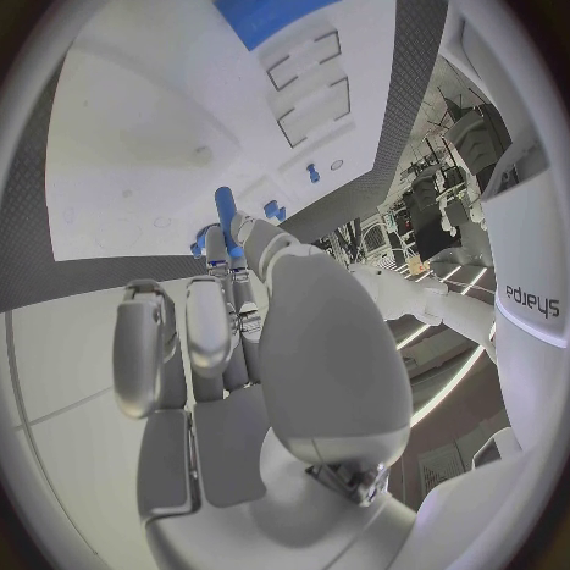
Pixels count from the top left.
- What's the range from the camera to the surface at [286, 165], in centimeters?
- I'd say 19.2 cm.
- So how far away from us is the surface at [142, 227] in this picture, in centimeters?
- It's 15.9 cm away.
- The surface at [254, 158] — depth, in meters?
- The depth is 0.161 m.
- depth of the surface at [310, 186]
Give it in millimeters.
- About 261 mm from the camera.
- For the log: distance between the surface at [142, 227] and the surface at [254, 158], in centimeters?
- Somewhere around 16.2 cm.
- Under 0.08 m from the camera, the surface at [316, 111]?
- No.
